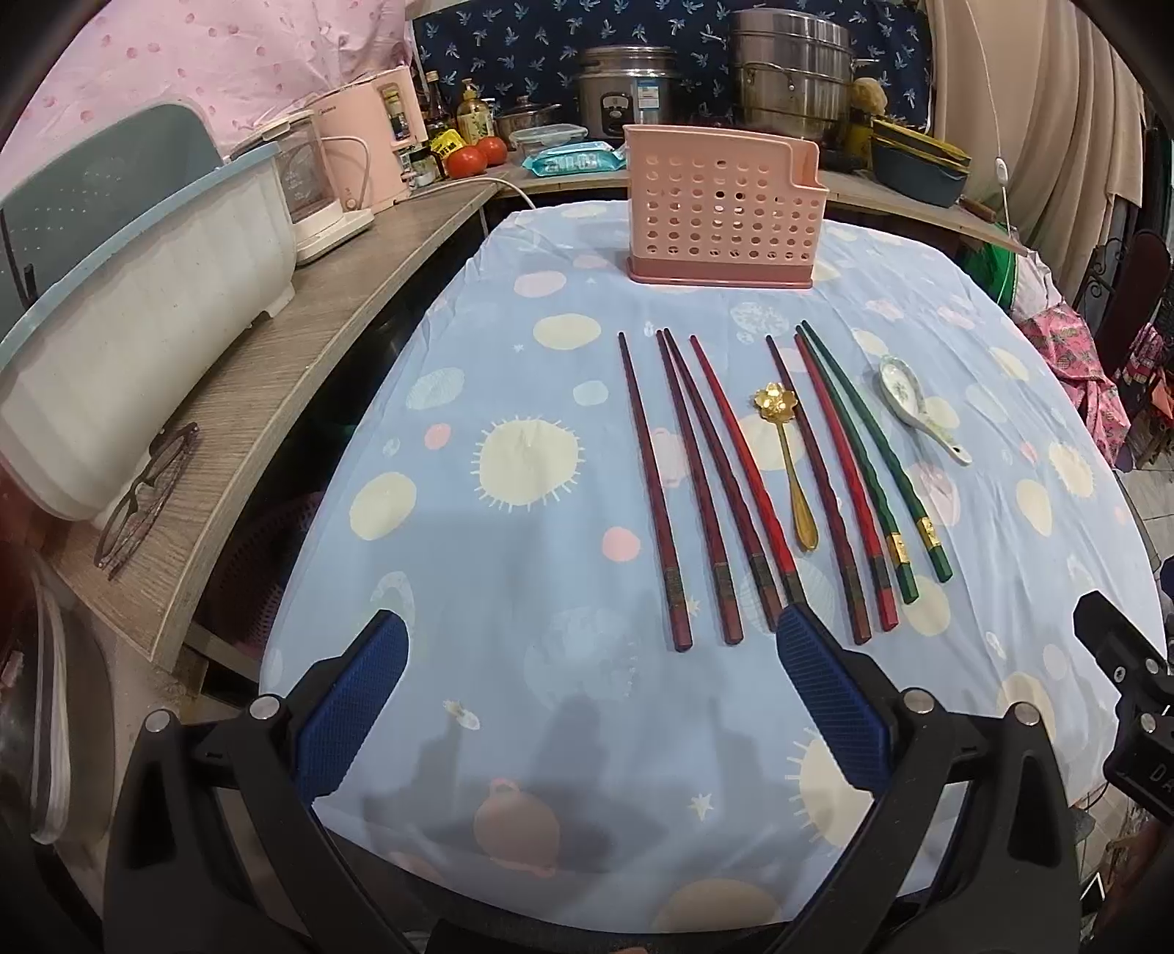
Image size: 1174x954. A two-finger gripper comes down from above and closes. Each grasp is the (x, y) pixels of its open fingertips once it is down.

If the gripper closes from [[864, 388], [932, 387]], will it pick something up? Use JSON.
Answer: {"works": true}

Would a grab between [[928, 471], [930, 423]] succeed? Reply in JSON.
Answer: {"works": false, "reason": "slips"}

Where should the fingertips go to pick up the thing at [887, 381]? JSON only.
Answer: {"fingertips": [[875, 401], [923, 380]]}

